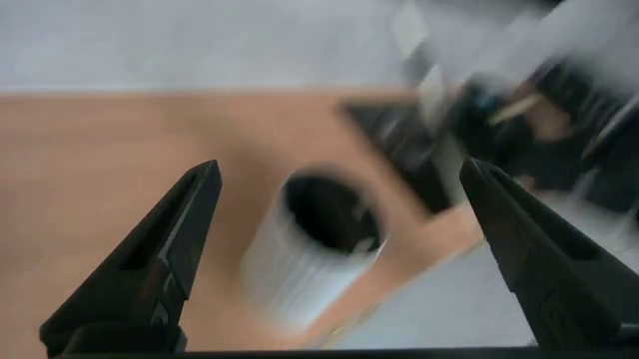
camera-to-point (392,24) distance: 897 millimetres
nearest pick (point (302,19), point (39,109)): point (39,109)
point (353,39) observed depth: 860 millimetres
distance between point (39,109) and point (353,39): 705 millimetres
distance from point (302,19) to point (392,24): 307 millimetres
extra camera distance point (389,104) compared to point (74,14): 634 millimetres
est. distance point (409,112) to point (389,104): 87 millimetres
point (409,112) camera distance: 1160 millimetres
